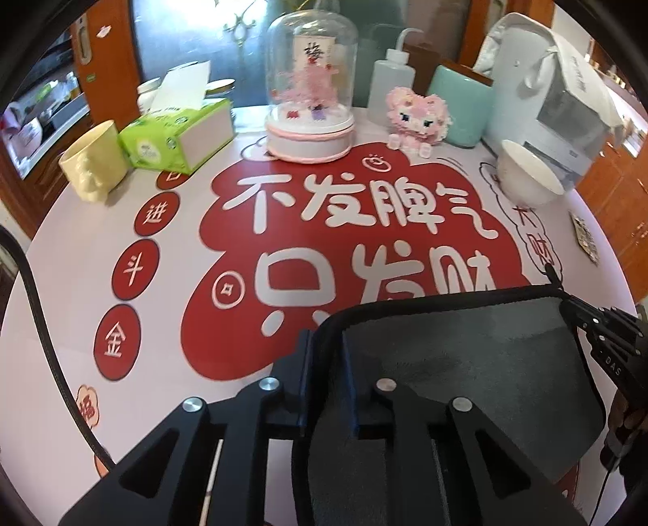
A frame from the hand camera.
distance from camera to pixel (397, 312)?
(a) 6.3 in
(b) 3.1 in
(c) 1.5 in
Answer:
(a) 6.3 in
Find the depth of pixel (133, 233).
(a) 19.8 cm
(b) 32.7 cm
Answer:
(a) 19.8 cm
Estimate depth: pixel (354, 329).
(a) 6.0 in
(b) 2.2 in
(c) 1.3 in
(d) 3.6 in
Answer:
(a) 6.0 in
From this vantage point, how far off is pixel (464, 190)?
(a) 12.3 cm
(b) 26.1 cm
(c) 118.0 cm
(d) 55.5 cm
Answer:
(b) 26.1 cm
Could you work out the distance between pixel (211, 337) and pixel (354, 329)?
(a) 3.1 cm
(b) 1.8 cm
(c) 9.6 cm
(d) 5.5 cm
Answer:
(c) 9.6 cm
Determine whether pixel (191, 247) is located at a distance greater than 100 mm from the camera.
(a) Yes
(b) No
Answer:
(a) Yes
